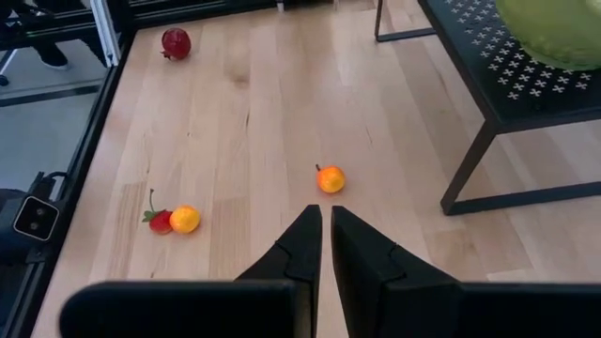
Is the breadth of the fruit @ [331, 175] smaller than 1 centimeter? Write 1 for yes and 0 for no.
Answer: 0
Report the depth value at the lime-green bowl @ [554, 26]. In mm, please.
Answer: 178 millimeters.
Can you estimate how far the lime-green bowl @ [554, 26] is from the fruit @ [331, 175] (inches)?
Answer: 8.8 inches.
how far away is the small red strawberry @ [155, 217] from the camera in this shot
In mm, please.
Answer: 354 millimeters.
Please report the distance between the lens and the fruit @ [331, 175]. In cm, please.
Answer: 34.7 centimeters.
